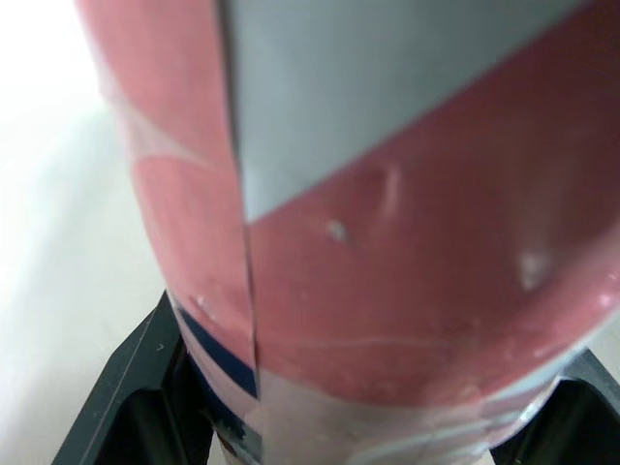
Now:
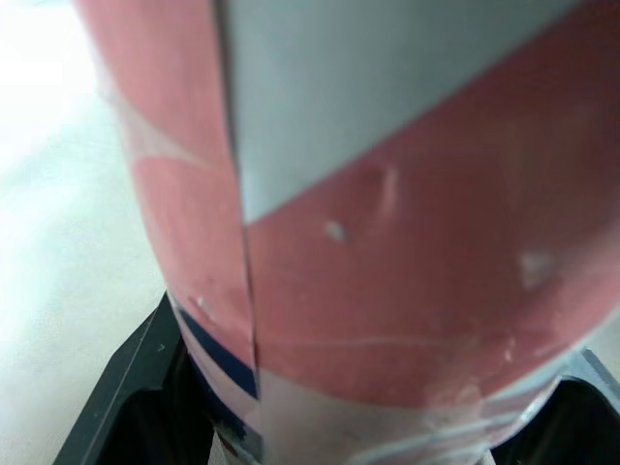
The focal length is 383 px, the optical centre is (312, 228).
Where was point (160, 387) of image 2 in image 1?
on the gripper
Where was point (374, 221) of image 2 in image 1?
moved
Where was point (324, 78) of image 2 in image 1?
out of view
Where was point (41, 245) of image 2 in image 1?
hidden
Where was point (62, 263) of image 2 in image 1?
hidden
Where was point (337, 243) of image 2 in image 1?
moved
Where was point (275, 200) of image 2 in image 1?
moved
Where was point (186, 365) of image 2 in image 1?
on the gripper
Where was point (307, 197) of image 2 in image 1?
moved
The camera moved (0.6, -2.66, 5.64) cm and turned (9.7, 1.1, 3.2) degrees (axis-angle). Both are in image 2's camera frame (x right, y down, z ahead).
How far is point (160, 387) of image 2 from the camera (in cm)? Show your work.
In image 1: it moves with the camera, so can't triangulate
Depth ≈ 6.0 cm
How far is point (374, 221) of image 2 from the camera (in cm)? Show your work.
In image 1: it moved, so can't triangulate
Depth ≈ 4.7 cm
